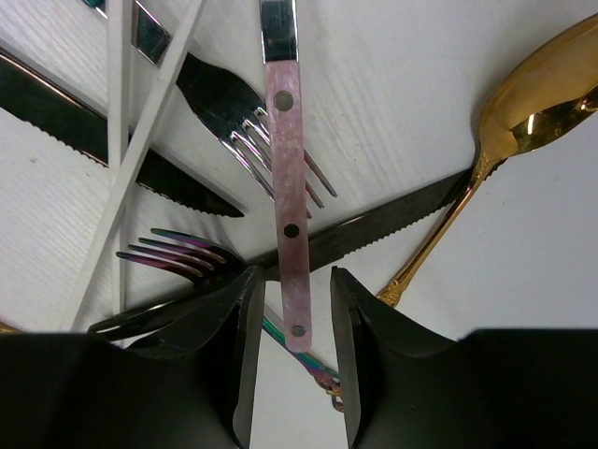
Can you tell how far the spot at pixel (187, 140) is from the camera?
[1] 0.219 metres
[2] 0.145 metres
[2]
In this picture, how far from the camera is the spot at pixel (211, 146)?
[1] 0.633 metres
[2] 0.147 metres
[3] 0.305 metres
[2]
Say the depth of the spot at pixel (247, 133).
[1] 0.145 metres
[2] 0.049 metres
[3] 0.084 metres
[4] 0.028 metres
[1]
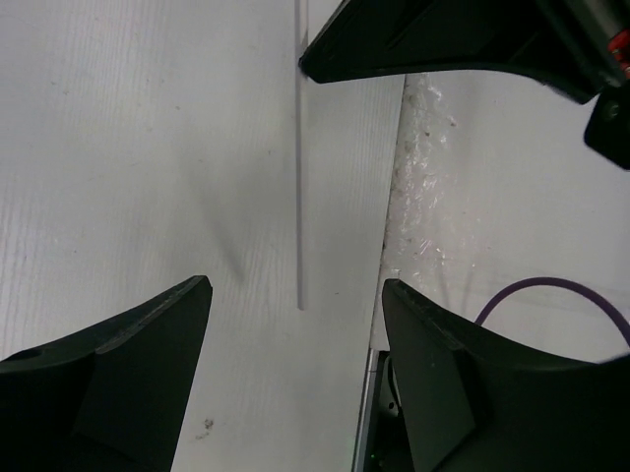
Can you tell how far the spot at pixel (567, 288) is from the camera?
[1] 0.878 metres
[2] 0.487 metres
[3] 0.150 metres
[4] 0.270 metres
[2]
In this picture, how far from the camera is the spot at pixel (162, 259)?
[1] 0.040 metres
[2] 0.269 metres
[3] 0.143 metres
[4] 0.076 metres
[2]
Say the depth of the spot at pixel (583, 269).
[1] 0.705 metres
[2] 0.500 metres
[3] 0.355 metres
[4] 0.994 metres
[2]
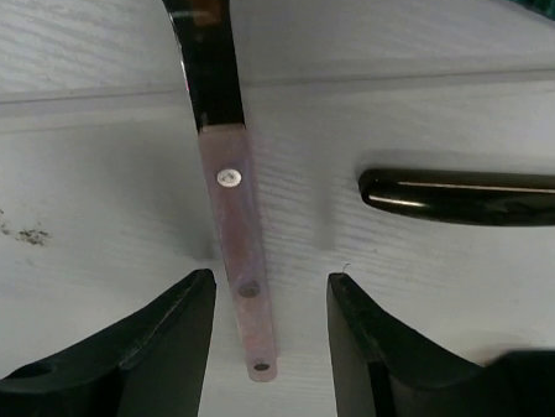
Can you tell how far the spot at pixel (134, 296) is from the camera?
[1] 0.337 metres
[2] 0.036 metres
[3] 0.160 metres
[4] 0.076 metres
[3]
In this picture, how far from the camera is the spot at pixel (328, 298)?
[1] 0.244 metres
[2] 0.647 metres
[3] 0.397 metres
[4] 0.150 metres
[4]
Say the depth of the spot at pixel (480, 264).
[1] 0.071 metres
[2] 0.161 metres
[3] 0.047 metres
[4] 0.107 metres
[2]
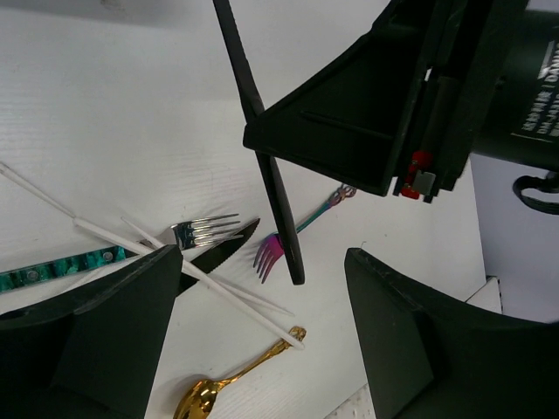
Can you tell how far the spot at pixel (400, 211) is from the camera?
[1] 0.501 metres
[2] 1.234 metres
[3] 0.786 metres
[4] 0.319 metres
[1]
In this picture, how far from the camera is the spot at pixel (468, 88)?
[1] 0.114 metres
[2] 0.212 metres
[1]
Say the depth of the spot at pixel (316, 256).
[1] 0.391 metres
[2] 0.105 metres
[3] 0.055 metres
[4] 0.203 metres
[1]
